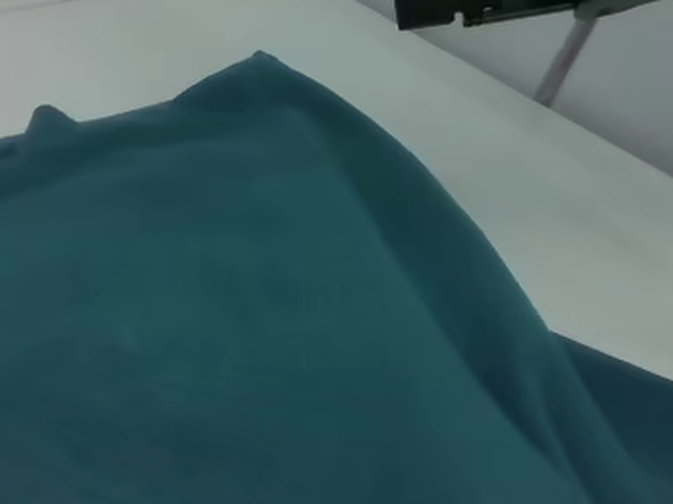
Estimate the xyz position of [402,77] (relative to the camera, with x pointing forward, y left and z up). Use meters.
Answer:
(0.653, -0.037, 0.097)

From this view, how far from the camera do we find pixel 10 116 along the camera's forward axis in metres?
0.431

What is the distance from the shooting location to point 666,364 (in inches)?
19.22

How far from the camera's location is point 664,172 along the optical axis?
71.0 centimetres

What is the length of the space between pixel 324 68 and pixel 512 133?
0.373ft

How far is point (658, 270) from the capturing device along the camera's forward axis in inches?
22.43

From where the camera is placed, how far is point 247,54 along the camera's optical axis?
1.918 ft

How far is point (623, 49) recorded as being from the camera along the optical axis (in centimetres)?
69.9

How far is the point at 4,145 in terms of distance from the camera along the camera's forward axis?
369 mm

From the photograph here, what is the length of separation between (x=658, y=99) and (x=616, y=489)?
1.426 feet

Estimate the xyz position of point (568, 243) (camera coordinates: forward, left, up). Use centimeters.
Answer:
(55.1, -10.7, 0.4)

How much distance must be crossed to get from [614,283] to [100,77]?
245 mm

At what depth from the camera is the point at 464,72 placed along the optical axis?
2.326 ft

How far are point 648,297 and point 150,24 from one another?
0.266m

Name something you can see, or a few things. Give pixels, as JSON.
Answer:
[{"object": "shirt", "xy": [233, 397]}]
